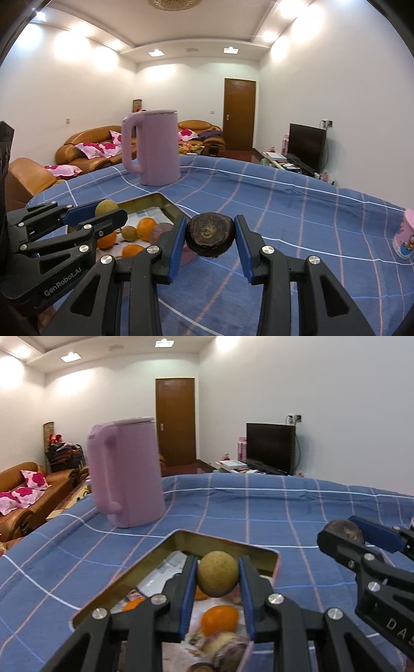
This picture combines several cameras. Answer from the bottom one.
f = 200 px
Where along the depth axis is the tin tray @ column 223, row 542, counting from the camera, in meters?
0.250m
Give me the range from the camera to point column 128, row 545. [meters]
0.319m
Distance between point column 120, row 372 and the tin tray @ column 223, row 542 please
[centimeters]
456.1cm
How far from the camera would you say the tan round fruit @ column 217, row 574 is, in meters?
0.102m
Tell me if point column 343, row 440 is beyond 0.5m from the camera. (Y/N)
Y
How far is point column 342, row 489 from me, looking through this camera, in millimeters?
405mm
